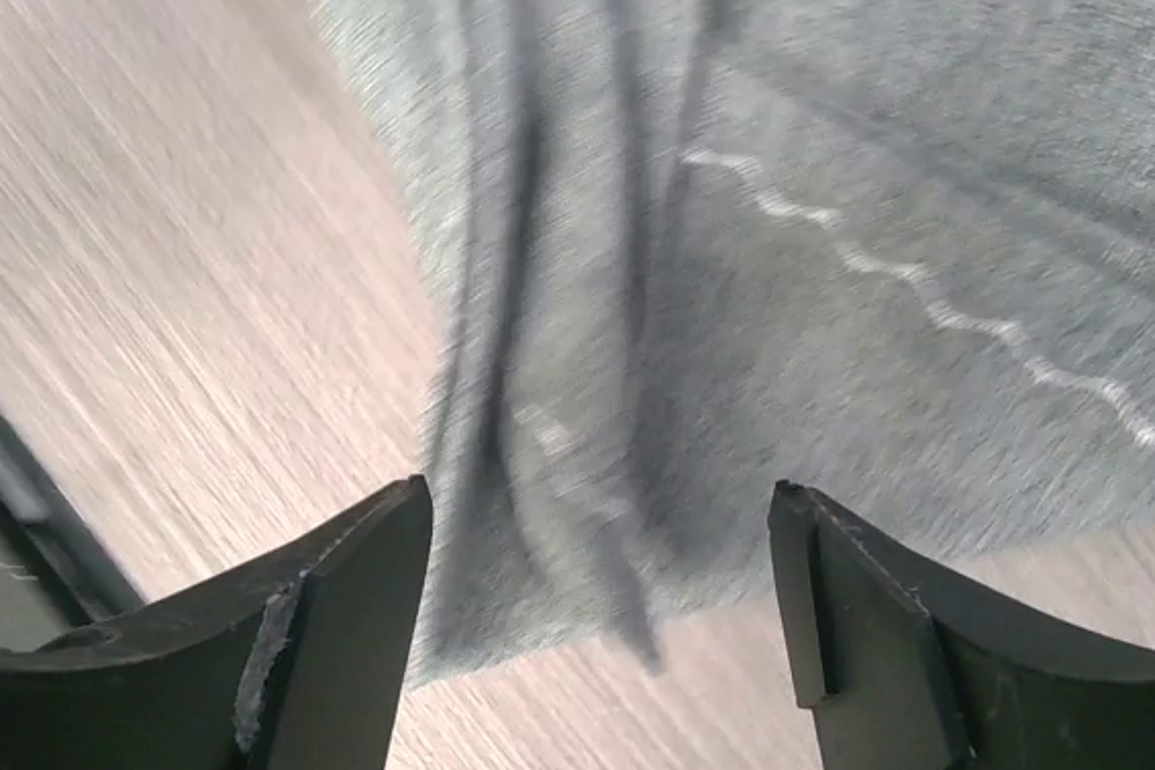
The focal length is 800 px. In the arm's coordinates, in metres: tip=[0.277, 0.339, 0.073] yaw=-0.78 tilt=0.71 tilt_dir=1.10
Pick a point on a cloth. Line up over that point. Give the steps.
Cloth: at (872, 211)
Where the gripper would land: (658, 439)
Gap right in the picture ≈ 0.048 m
Gap up in the picture ≈ 0.056 m
Picture right, in the arm's axes = (cos(yaw), sin(yaw)) = (cos(-0.78), sin(-0.78)) = (0.711, -0.703)
Picture up, in the arm's axes = (-sin(yaw), cos(yaw)) = (0.703, 0.711)
Move = gap right * picture right + gap up * picture up = 0.048 * (0.711, -0.703) + 0.056 * (0.703, 0.711) = (0.073, 0.006) m
New position = tip + move = (0.277, 0.339) + (0.073, 0.006) = (0.350, 0.345) m
Distance to move = sqrt(0.073^2 + 0.006^2) = 0.073 m
Already lined up (within 0.02 m)? 0.073 >= 0.02, so no
